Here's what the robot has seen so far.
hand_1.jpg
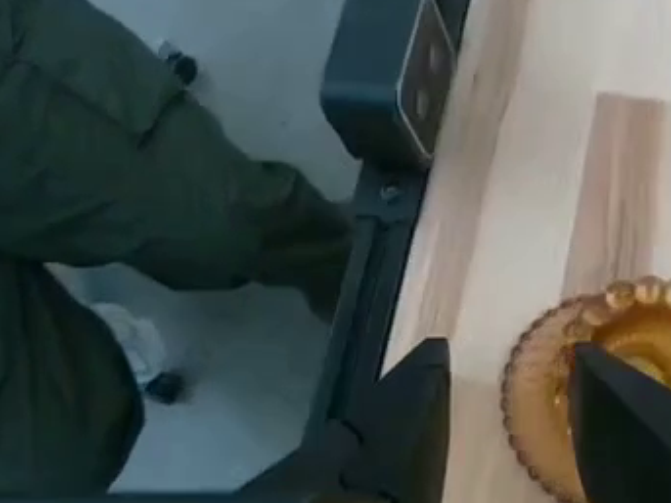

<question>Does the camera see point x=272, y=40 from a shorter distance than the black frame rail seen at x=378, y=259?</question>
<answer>no</answer>
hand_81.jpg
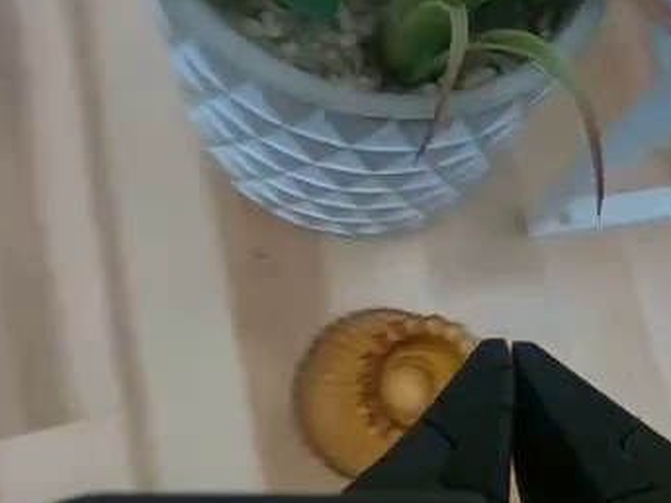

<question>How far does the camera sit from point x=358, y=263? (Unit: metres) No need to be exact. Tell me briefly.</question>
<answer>Looks like 0.26 metres.</answer>
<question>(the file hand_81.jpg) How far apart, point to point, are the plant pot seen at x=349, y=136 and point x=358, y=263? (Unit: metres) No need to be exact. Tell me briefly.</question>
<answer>0.11 metres</answer>
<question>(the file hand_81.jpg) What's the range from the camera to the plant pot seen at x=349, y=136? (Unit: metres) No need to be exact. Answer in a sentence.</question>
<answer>It's roughly 0.16 metres from the lens.</answer>
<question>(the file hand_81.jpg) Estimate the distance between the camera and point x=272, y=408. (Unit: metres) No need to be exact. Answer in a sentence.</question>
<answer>Point x=272, y=408 sits about 0.25 metres away.</answer>
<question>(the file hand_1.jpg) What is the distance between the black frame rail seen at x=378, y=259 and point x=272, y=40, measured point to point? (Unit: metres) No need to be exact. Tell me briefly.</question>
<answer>Straight line: 1.17 metres.</answer>
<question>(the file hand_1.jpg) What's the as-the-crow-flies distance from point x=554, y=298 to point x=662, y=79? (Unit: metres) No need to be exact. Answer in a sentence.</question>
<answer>I'd say 0.09 metres.</answer>
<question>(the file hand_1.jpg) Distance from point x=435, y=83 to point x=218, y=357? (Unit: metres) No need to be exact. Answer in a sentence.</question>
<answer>My estimate is 1.01 metres.</answer>
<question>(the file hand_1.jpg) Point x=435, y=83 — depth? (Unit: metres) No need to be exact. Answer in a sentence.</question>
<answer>Point x=435, y=83 sits about 0.21 metres away.</answer>
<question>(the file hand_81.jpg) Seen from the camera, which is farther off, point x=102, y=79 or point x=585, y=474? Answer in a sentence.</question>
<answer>That's point x=102, y=79.</answer>
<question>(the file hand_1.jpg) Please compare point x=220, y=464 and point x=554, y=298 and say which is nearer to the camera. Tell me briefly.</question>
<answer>Looks like point x=554, y=298.</answer>
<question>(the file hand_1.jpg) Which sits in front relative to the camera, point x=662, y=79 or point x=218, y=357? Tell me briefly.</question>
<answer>Point x=662, y=79, it seems.</answer>
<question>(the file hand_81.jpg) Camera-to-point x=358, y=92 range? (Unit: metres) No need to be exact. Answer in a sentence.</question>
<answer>It's roughly 0.15 metres from the lens.</answer>
